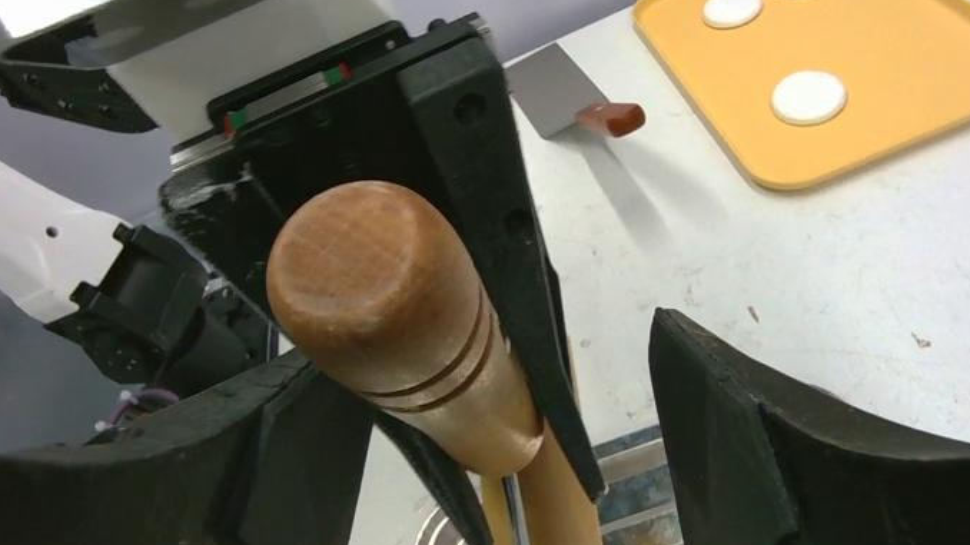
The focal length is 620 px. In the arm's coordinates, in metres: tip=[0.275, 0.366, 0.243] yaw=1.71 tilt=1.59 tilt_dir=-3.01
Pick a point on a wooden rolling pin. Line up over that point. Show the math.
Wooden rolling pin: pixel (379, 302)
Going straight down, the gripper lands at: (532, 346)
Error right in the picture ~ 0.003 m
Error up in the picture ~ -0.039 m (measured in the arm's xy plane; from this camera angle, the point appears above the landing spot)
Picture right, in the arm's axes = (cos(yaw), sin(yaw)) = (cos(1.71), sin(1.71)) = (-0.139, 0.990)
Picture up, in the arm's axes = (-sin(yaw), cos(yaw)) = (-0.990, -0.139)
Move = error right * picture right + error up * picture up = 0.003 * (-0.139, 0.990) + (-0.039) * (-0.990, -0.139) = (0.038, 0.008) m
Target = tip + move = (0.275, 0.366) + (0.038, 0.008) = (0.313, 0.374) m
Length of the move = sqrt(0.038**2 + 0.008**2) = 0.039 m
Already lined up (within 0.02 m)? 0.039 >= 0.02, so no
